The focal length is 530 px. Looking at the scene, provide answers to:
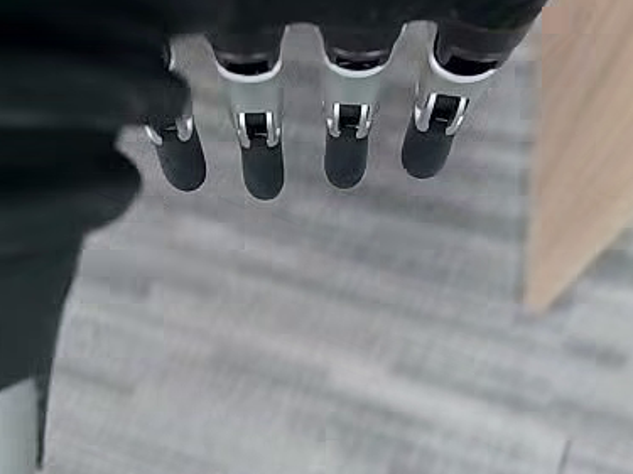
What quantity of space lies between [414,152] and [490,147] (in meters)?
0.583

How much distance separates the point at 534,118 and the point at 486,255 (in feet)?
0.628

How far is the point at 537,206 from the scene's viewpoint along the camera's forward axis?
2.075 ft

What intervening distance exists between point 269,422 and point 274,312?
0.133m

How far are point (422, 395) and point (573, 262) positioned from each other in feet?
0.697

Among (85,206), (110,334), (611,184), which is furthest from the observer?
(110,334)

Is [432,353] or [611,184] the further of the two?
[432,353]

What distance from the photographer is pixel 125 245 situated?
0.694m

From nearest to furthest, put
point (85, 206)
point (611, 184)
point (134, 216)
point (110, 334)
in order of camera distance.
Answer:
point (85, 206) < point (611, 184) < point (110, 334) < point (134, 216)

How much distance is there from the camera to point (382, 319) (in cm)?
64.4

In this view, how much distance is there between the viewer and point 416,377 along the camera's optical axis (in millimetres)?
615

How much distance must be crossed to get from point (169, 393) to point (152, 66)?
604 mm

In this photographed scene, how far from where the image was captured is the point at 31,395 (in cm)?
6.5

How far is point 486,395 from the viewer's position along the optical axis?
1.983 feet

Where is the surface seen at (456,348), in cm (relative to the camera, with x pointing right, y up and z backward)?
(15.9, -12.9, -62.7)

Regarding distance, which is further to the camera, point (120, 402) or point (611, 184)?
point (120, 402)

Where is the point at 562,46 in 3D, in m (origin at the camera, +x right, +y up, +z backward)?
(0.263, 0.203, -0.652)

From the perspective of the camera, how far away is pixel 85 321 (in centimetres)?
65.0

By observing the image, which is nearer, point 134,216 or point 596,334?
point 596,334

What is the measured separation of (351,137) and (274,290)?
49.3cm

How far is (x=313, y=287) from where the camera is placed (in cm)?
66.3

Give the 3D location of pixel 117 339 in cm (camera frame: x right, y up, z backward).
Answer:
(-25.1, -12.9, -63.9)

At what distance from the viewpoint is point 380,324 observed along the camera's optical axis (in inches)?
25.22
